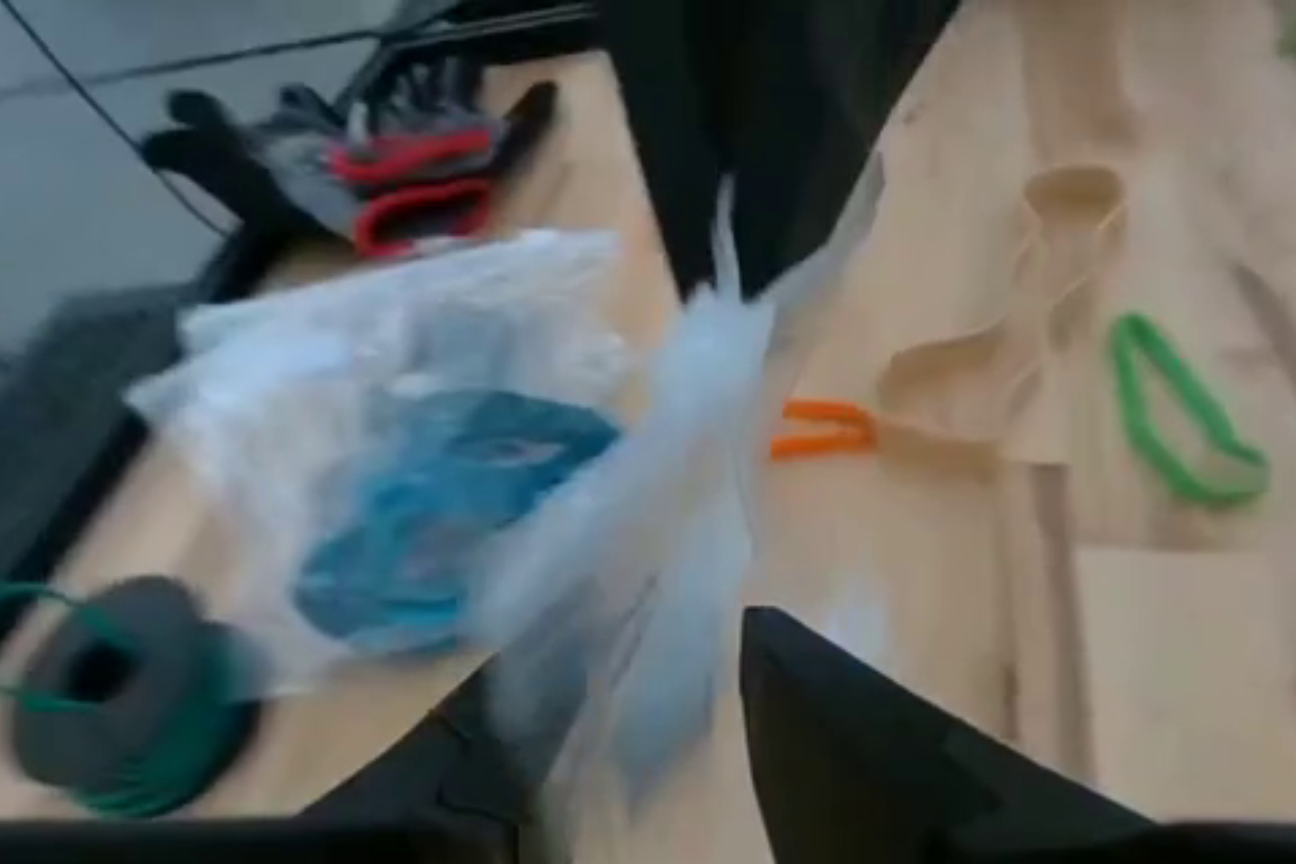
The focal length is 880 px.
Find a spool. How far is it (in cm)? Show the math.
Location: (99, 710)
Endpoints: (9, 741), (210, 622)
Apparent span = √((210 − 9)² + (741 − 622)²) = 234 px
Physical span ≈ 6.6 cm
Distance = focal length × physical span / apparent span = 880 × 6.6 / 234 = 24.8 cm
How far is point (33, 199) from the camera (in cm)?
248.8
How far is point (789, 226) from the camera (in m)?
0.117
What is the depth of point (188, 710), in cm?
25.6
